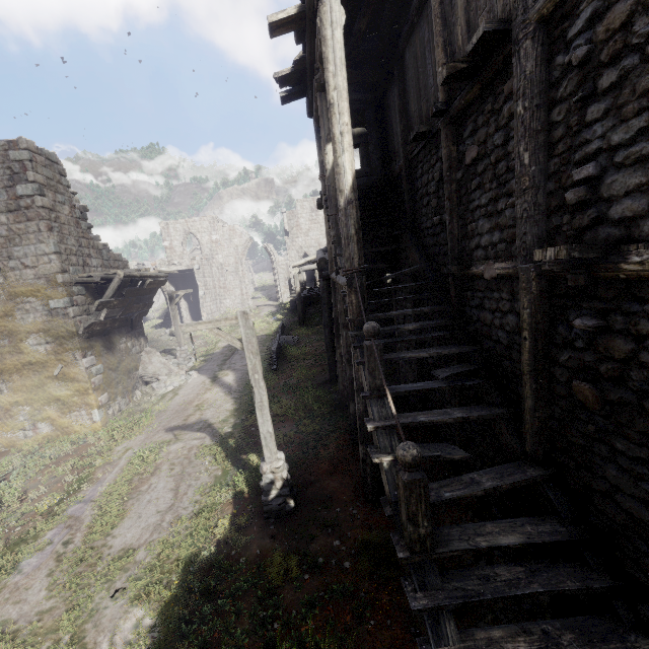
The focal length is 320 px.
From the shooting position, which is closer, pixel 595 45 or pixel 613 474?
pixel 595 45

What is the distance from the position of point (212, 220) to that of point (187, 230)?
2.98 metres

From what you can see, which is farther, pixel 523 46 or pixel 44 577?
pixel 44 577

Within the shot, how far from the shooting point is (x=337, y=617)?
5.23 m

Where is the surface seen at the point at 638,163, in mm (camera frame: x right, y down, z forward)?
(2720, -1393, 2812)

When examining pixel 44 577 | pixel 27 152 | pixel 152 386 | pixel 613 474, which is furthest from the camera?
pixel 152 386

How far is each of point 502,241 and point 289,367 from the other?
14.0m

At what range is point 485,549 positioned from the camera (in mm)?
3818

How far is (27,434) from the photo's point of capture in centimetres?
1304

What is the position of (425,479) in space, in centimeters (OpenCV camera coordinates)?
(114, 175, 367)

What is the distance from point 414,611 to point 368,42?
11.2 meters

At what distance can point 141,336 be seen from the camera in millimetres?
18219

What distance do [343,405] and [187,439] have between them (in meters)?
5.69

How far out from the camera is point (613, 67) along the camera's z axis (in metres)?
2.94

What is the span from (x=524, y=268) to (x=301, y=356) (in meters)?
15.4

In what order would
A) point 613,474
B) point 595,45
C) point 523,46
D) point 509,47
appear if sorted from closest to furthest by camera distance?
point 595,45, point 613,474, point 523,46, point 509,47

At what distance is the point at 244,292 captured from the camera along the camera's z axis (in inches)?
1448

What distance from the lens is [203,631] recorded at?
530 centimetres

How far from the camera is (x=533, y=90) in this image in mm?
3805

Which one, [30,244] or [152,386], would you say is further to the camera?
[152,386]

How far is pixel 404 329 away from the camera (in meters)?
6.42

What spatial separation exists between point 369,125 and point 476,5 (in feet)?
19.4

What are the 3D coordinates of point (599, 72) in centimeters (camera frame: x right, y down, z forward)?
(260, -238, 307)
